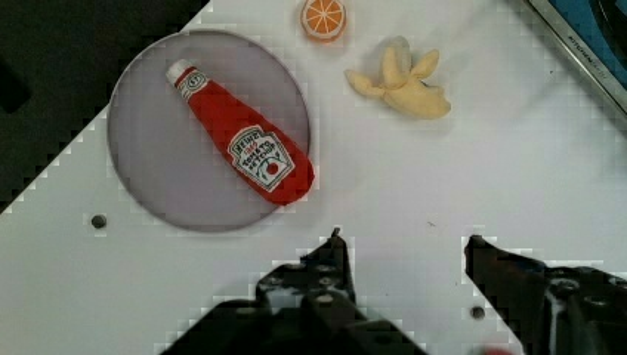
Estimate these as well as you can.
<question>camera frame: the location of the plate seen at (x=154, y=178) relative to the ketchup seen at (x=240, y=135), as left/right, up/down, forward/back distances?</question>
<answer>0.113 meters to the left, 0.048 meters down and 0.053 meters forward</answer>
<question>Quick check: is the ketchup seen at (x=240, y=135) narrow enough for fingers that open to 0.08 meters?</question>
<answer>yes</answer>
